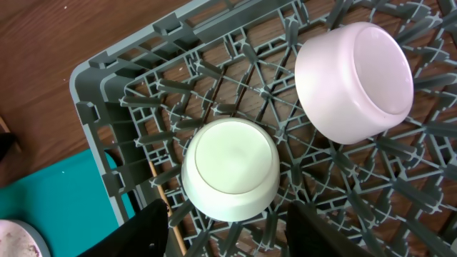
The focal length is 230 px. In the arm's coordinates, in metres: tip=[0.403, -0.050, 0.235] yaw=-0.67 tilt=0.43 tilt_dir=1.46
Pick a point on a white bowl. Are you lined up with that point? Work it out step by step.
White bowl: pixel (230, 165)
Going straight down, the gripper lands at: (261, 150)
Gap right in the picture ≈ -0.029 m
Gap up in the picture ≈ -0.014 m
Picture right, in the arm's axes = (cos(yaw), sin(yaw)) = (cos(-0.67), sin(-0.67)) = (0.784, -0.621)
Picture up, in the arm's axes = (-sin(yaw), cos(yaw)) = (0.621, 0.784)
Move = gap right × picture right + gap up × picture up = -0.029 × (0.784, -0.621) + (-0.014) × (0.621, 0.784) = (-0.031, 0.007) m
Target = tip + move = (0.403, -0.050) + (-0.031, 0.007) = (0.372, -0.043) m
Length of the move = √((-0.031)² + 0.007²) = 0.032 m
Lined up (within 0.02 m)? 0.032 ≥ 0.02, so no
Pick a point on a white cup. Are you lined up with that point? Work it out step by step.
White cup: pixel (354, 78)
Going straight down, the gripper lands at: (261, 150)
Gap right in the picture ≈ 0.076 m
Gap up in the picture ≈ 0.067 m
Picture right, in the arm's axes = (cos(yaw), sin(yaw)) = (cos(-0.67), sin(-0.67)) = (0.784, -0.621)
Picture up, in the arm's axes = (-sin(yaw), cos(yaw)) = (0.621, 0.784)
Move = gap right × picture right + gap up × picture up = 0.076 × (0.784, -0.621) + 0.067 × (0.621, 0.784) = (0.101, 0.005) m
Target = tip + move = (0.403, -0.050) + (0.101, 0.005) = (0.504, -0.045) m
Length of the move = √(0.101² + 0.005²) = 0.101 m
Lined up (within 0.02 m)? 0.101 ≥ 0.02, so no
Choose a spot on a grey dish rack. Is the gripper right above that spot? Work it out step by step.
Grey dish rack: pixel (123, 88)
Going straight down, the gripper lands at: (261, 150)
Gap right in the picture ≈ -0.219 m
Gap up in the picture ≈ 0.077 m
Picture right, in the arm's axes = (cos(yaw), sin(yaw)) = (cos(-0.67), sin(-0.67)) = (0.784, -0.621)
Picture up, in the arm's axes = (-sin(yaw), cos(yaw)) = (0.621, 0.784)
Move = gap right × picture right + gap up × picture up = -0.219 × (0.784, -0.621) + 0.077 × (0.621, 0.784) = (-0.124, 0.196) m
Target = tip + move = (0.403, -0.050) + (-0.124, 0.196) = (0.279, 0.146) m
Length of the move = √((-0.124)² + 0.196²) = 0.232 m
Lined up (within 0.02 m)? 0.232 ≥ 0.02, so no
